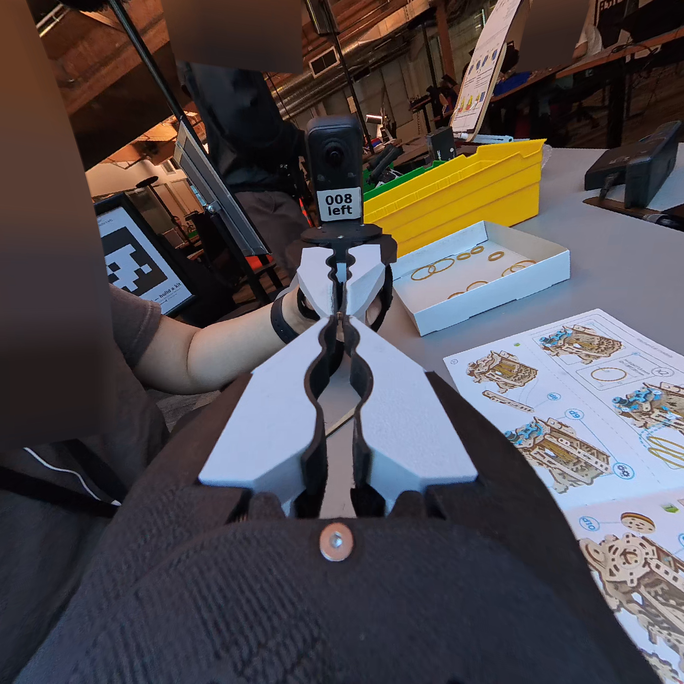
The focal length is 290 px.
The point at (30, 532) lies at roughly 21.6 centimetres from the camera.
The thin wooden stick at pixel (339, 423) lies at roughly 27.8 centimetres from the camera.
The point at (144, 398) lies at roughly 35.4 centimetres from the camera.
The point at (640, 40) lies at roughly 158.7 centimetres from the camera.
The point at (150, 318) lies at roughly 38.4 centimetres from the camera.
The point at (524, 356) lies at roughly 25.2 centimetres from the camera.
